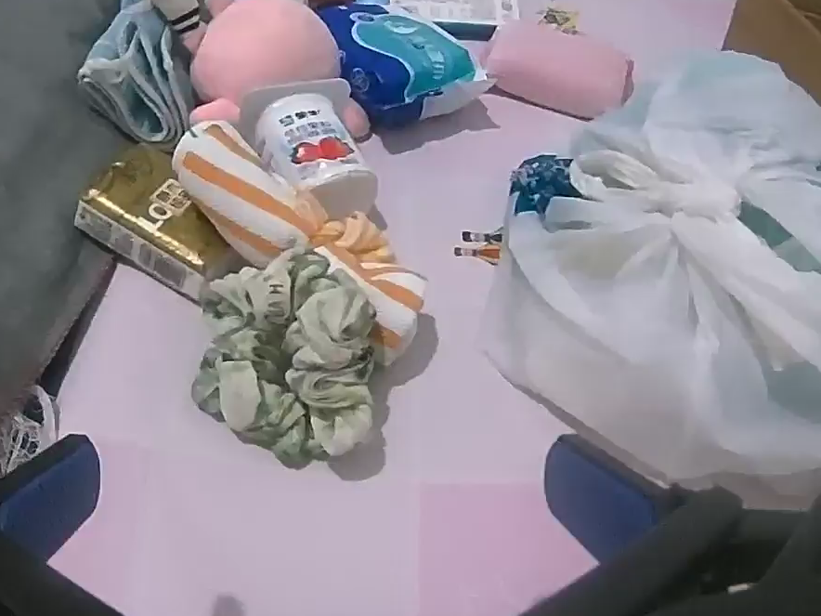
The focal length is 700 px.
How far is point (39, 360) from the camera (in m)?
0.277
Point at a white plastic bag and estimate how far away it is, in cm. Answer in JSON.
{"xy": [725, 310], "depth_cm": 24.6}
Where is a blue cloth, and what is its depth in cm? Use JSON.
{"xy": [132, 75], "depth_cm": 34.8}
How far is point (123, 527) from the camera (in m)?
0.247
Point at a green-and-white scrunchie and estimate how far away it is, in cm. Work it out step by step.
Pixel: (287, 365)
Edge pixels: (279, 458), (289, 253)
Span in the image = sqrt((289 - 279)^2 + (458 - 253)^2) = 205 px
True span ≈ 8.0 cm
Depth = focal length * true span / span in the image = 700 * 8.0 / 205 = 27.3 cm
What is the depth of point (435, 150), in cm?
42.9
